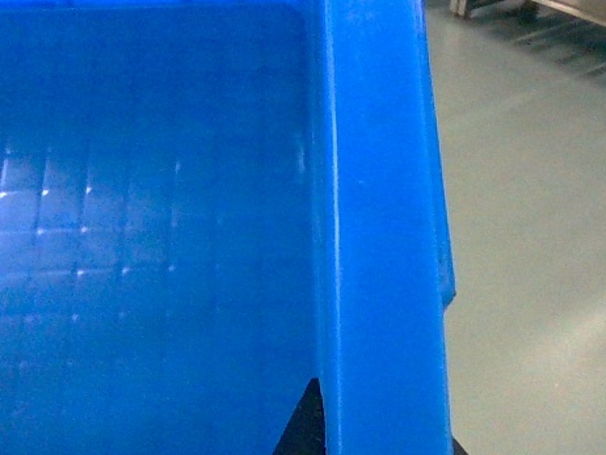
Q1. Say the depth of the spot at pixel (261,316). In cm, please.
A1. 22.9

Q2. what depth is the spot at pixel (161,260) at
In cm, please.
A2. 24.1

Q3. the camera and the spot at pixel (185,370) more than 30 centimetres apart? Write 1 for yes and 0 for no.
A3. 0

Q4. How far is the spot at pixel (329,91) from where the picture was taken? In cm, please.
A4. 7.9

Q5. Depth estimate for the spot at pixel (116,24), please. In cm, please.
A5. 28.6

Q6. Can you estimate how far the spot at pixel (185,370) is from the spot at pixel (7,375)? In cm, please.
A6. 7.9

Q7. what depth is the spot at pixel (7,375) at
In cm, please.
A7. 22.5

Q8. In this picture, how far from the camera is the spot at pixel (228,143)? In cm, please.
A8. 26.2

